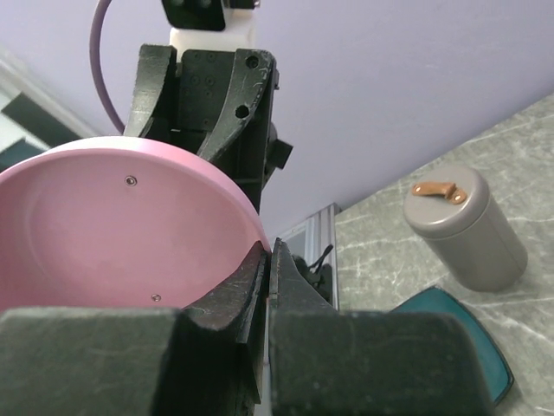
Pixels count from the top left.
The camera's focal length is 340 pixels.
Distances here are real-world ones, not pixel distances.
pixel <312, 58>–pixel <380, 124> distance: 8.1 inches
pixel <54, 182> range from camera: 5.0 inches
straight-line distance pixel <507, 374> to pixel <130, 355>: 18.8 inches
distant one of pixel <130, 355>, pixel <380, 124>: Pixel <380, 124>
farther object (pixel <312, 58> | pixel <461, 193>): Pixel <312, 58>
sensor-to-pixel <507, 374> distance: 15.1 inches
pixel <396, 257> observed depth: 25.2 inches
